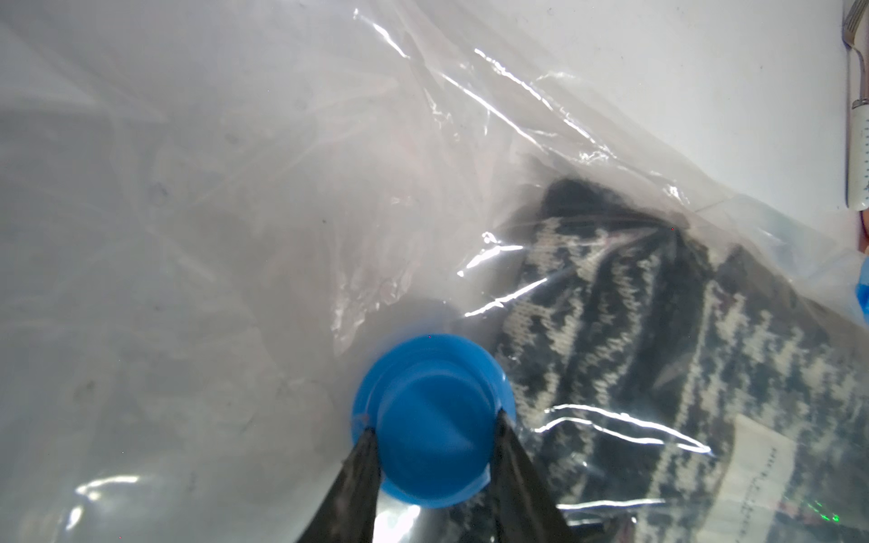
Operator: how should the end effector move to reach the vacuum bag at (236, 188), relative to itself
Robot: 5.6 centimetres to the left, 6.7 centimetres up, 2.4 centimetres forward
